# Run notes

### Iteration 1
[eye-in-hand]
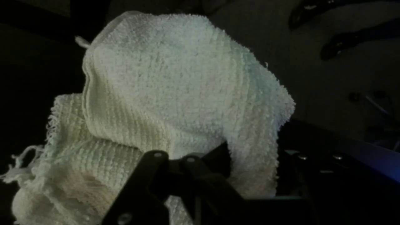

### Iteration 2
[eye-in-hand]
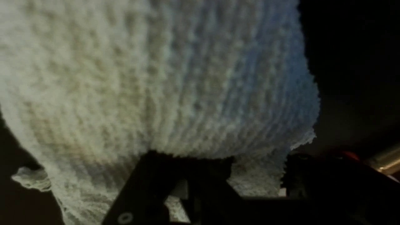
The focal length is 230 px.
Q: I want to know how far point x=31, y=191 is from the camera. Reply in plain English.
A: The distance between the camera and point x=31, y=191 comes out to 0.17 m.
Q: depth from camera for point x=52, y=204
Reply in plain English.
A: The z-distance from the camera to point x=52, y=204 is 0.19 m.
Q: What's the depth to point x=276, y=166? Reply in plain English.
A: Point x=276, y=166 has a depth from the camera of 0.13 m.
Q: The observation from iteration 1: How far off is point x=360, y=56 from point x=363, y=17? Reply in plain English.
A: The vector from point x=363, y=17 to point x=360, y=56 has a length of 0.24 m.
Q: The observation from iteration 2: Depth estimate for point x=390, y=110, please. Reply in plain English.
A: The estimated depth of point x=390, y=110 from the camera is 0.19 m.
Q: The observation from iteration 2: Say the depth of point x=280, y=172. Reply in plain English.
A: Along the camera's viewing axis, point x=280, y=172 is 0.13 m out.
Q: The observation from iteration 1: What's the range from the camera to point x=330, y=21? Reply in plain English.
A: The range from the camera to point x=330, y=21 is 1.34 m.
